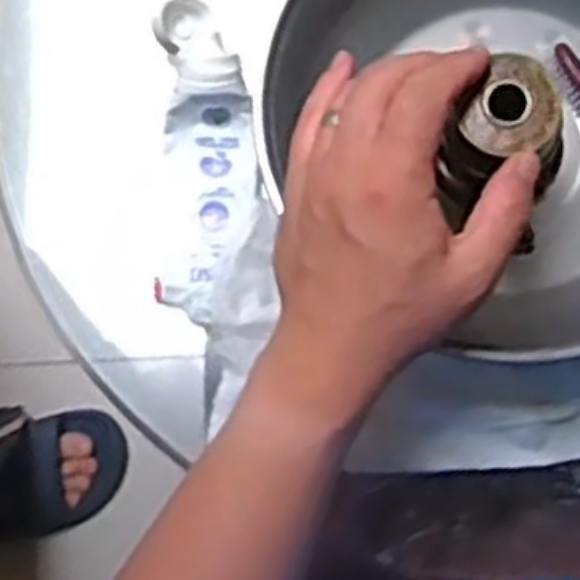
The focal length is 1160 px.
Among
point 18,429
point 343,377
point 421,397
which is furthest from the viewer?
point 18,429

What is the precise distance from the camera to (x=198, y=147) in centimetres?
62.8

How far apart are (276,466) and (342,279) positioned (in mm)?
83

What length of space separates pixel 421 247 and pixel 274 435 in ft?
0.329

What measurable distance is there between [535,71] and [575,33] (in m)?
0.135

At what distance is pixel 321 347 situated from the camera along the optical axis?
48.6cm

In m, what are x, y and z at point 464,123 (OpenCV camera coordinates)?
(0.075, -0.072, 0.496)

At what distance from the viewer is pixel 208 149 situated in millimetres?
627

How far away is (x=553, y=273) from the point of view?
60.6cm

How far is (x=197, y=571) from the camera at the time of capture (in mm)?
492

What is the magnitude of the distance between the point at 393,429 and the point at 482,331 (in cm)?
6.7

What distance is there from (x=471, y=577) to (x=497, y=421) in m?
0.083

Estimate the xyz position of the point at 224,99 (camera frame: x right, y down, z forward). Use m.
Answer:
(-0.034, -0.100, 0.611)

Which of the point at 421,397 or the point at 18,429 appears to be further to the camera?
the point at 18,429

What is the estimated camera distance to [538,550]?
0.592 metres

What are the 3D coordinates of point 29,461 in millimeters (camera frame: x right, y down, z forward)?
(-256, 170, 1189)

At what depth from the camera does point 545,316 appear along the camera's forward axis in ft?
1.847

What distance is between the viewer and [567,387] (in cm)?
57.4

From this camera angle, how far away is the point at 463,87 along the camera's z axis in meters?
0.477

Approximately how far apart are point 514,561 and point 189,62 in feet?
1.019

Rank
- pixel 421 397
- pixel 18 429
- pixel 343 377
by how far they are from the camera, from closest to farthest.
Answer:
pixel 343 377 → pixel 421 397 → pixel 18 429

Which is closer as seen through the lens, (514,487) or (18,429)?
(514,487)
